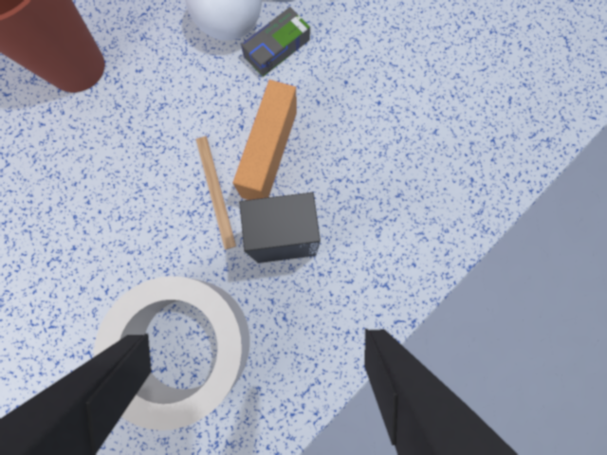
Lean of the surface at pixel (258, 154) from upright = 90°
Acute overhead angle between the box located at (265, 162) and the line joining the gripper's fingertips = 72°
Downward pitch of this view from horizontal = 79°
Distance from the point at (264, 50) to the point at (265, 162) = 0.127m
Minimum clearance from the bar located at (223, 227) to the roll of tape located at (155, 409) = 0.033m
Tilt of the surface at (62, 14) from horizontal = 83°
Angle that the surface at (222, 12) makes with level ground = 62°
